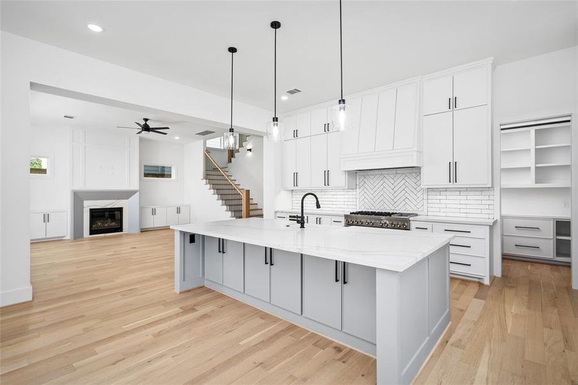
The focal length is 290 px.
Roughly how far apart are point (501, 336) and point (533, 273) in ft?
8.37

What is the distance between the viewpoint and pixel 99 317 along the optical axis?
9.36 ft

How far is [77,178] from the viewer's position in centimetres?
761

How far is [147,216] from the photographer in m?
9.16

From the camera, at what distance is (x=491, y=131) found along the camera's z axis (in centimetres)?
375

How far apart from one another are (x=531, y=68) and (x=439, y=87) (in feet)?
3.52

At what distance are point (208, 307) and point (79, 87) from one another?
3.09 metres

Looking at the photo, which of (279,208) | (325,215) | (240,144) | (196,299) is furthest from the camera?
(240,144)

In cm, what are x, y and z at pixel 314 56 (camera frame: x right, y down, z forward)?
(33, -173, 362)

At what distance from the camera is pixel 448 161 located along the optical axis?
405cm

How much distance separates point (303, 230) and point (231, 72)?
2.64 meters

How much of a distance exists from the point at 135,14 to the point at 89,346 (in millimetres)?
3003

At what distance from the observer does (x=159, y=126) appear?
7.76 meters

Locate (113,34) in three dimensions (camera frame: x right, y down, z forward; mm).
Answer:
(-1914, -1721, 3119)

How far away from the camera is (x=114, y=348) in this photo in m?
2.27

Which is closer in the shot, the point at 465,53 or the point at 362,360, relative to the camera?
the point at 362,360

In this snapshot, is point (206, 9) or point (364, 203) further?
point (364, 203)

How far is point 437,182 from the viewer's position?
416 cm

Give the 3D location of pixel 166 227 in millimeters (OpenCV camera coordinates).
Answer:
(-4183, 1193, 9742)

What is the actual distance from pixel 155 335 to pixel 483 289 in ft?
12.2

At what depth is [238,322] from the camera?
269 centimetres

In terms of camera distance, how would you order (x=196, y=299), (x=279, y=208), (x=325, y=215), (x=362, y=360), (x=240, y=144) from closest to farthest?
(x=362, y=360) → (x=196, y=299) → (x=325, y=215) → (x=279, y=208) → (x=240, y=144)

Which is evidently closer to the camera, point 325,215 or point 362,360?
point 362,360
